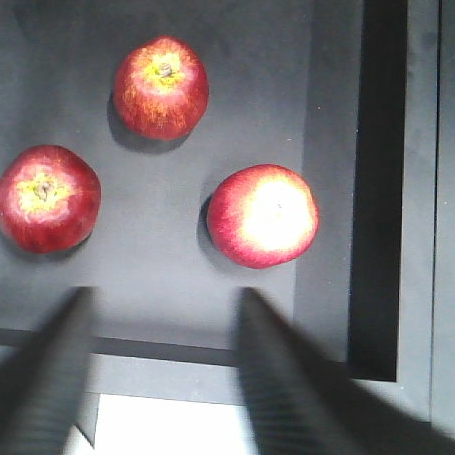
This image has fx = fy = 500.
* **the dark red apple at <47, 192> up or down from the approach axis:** down
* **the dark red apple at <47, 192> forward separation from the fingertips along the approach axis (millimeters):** 202
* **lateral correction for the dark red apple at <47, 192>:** left
